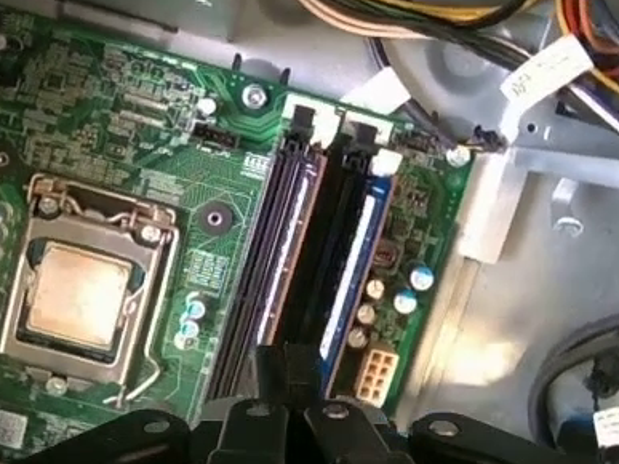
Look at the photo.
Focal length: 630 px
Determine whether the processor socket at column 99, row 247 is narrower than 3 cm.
No.
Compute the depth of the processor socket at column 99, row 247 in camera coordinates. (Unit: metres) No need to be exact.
0.21
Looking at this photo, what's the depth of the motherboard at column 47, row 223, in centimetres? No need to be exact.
21
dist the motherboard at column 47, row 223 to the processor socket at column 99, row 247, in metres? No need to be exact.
0.02
